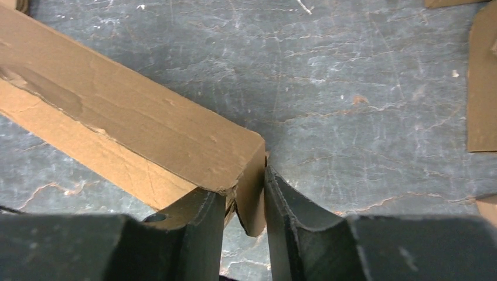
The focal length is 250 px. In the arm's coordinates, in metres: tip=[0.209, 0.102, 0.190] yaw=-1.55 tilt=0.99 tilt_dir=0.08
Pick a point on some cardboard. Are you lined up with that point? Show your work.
Cardboard: at (152, 140)
Going straight down, the gripper lands at: (244, 169)
Error right in the picture ≈ -0.048 m
Error up in the picture ≈ 0.016 m
Picture right, in the arm's axes = (cos(yaw), sin(yaw)) = (cos(-1.55), sin(-1.55)) = (0.021, -1.000)
Picture up, in the arm's axes = (-sin(yaw), cos(yaw)) = (1.000, 0.021)
Move = error right * picture right + error up * picture up = -0.048 * (0.021, -1.000) + 0.016 * (1.000, 0.021) = (0.015, 0.048) m
Target = tip + move = (0.209, 0.102) + (0.015, 0.048) = (0.224, 0.150) m
Length of the move = sqrt(0.015^2 + 0.048^2) = 0.050 m
Lined up (within 0.02 m)? 0.050 >= 0.02, so no
